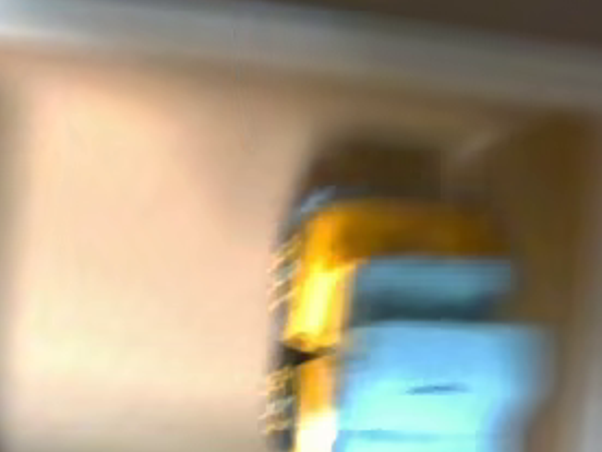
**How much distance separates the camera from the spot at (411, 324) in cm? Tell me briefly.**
18.4 cm.

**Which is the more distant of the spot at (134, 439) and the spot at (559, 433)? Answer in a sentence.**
The spot at (134, 439) is further away.

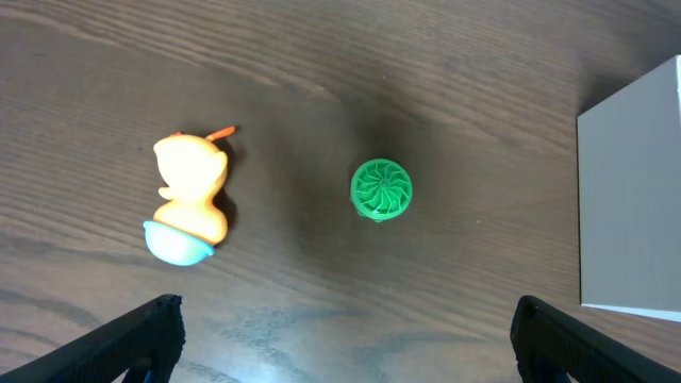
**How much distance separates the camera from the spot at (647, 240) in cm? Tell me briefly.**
24.6 cm.

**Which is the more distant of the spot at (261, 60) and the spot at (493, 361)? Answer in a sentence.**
The spot at (261, 60) is further away.

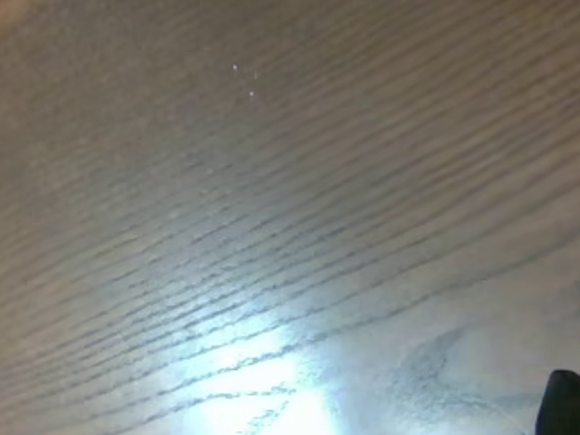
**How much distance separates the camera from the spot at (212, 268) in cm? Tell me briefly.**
23.4 cm.

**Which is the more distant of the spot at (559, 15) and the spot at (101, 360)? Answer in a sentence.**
The spot at (101, 360) is further away.

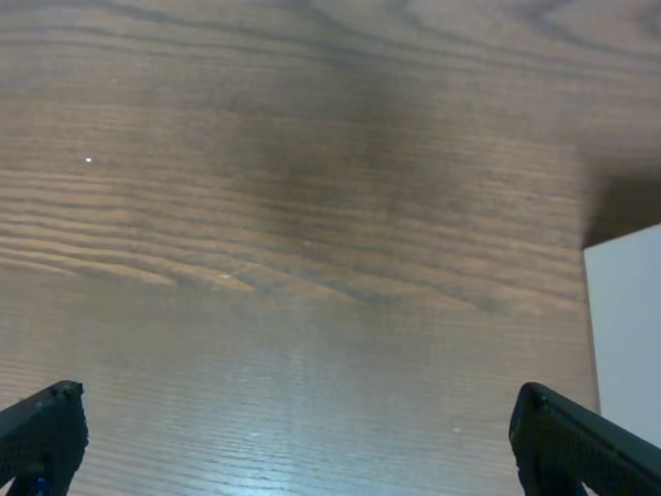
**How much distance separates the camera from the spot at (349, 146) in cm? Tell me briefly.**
35.2 cm.

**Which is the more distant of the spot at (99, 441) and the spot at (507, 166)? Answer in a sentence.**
The spot at (507, 166) is further away.

